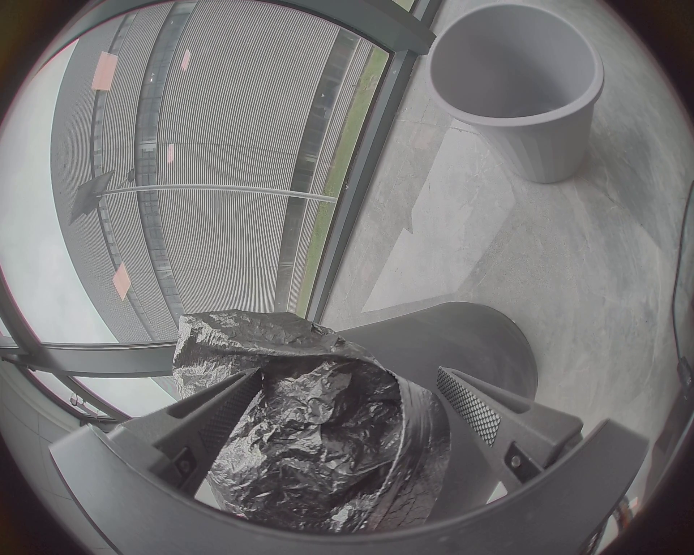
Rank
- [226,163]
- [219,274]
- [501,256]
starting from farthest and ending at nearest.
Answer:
1. [219,274]
2. [226,163]
3. [501,256]

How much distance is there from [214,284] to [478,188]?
92.5 centimetres

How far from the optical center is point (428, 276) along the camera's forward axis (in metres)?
0.47

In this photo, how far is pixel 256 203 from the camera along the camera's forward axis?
0.57 metres

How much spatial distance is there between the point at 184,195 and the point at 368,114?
66.3cm

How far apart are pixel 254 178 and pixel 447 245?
597mm

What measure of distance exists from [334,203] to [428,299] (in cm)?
51.2

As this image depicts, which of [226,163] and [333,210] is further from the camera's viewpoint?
[333,210]

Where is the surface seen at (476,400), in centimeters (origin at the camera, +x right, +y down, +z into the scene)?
(5.0, 4.7, 5.5)

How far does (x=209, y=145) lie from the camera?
0.39 meters

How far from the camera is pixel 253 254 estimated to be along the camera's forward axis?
68.6cm

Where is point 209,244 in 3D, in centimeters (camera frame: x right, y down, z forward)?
(-48.9, -12.0, 57.2)

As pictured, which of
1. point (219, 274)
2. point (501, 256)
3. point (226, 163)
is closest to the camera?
point (501, 256)

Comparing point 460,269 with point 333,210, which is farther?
point 333,210

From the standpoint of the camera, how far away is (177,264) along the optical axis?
546 millimetres

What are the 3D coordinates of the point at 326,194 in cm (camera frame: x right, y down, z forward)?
(-7.7, -32.1, 68.3)

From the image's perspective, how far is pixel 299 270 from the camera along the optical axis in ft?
2.79

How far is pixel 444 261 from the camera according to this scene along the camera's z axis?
0.43 m

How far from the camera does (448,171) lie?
1.273ft

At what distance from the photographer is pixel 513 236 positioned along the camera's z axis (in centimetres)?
28.9

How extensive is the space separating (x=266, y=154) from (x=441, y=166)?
1.658ft

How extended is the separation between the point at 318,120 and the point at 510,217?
0.60 metres

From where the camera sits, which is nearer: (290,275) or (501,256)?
(501,256)
